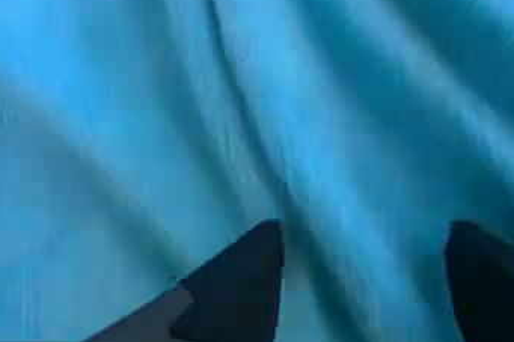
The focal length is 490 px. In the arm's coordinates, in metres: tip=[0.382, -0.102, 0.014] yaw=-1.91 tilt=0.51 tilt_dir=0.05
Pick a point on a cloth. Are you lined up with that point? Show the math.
Cloth: at (364, 195)
Where the gripper would land: (377, 246)
Offset right in the image: about -0.004 m
Offset up in the image: about 0.011 m
Image right, in the arm's axes = (cos(yaw), sin(yaw)) = (cos(-1.91), sin(-1.91)) = (-0.333, -0.943)
Image up, in the arm's axes = (-sin(yaw), cos(yaw)) = (0.943, -0.333)
Move = offset right * image right + offset up * image up = -0.004 * (-0.333, -0.943) + 0.011 * (0.943, -0.333) = (0.012, 0.000) m
Goal = tip + move = (0.382, -0.102) + (0.012, 0.000) = (0.394, -0.102) m
Distance to move = sqrt(0.012^2 + 0.000^2) = 0.012 m
Lined up (within 0.02 m)? 0.012 < 0.02, so yes
